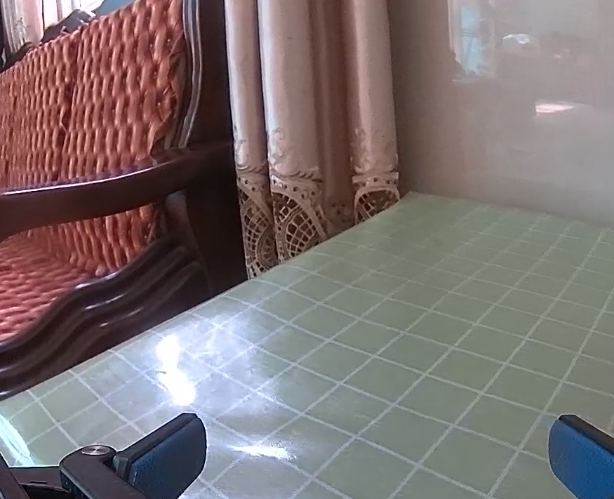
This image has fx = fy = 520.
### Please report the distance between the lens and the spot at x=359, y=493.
Maybe 0.214 metres.

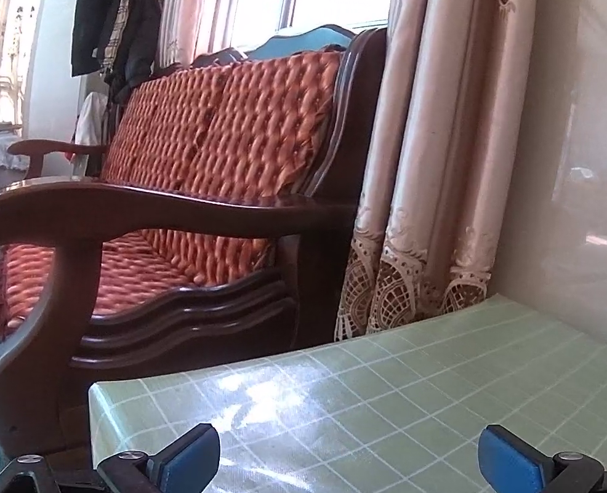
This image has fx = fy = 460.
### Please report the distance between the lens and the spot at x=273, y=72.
Maybe 0.924 metres.

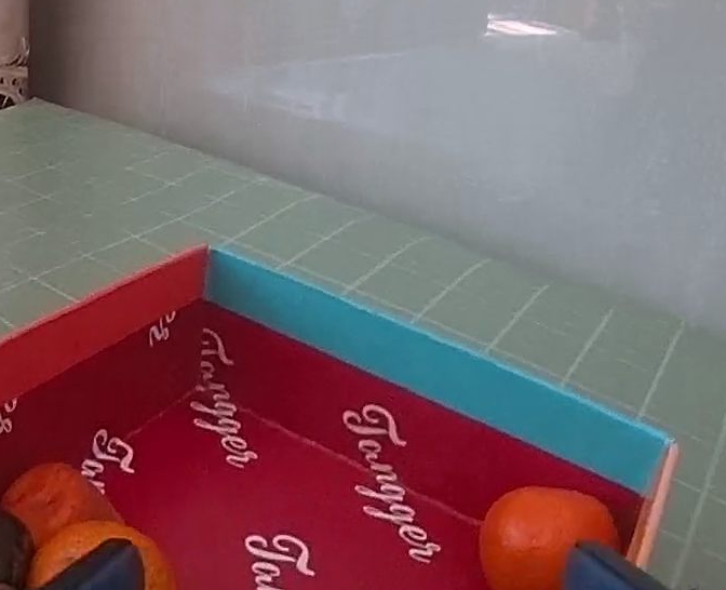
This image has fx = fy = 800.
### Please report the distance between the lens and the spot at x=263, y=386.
Maybe 0.279 metres.

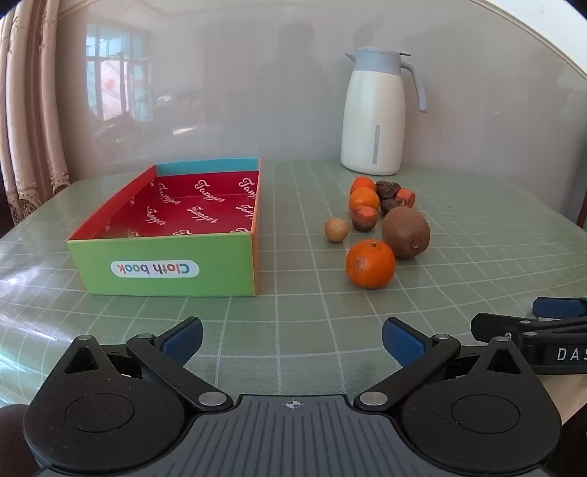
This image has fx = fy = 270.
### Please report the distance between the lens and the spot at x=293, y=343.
Maybe 0.176 metres.

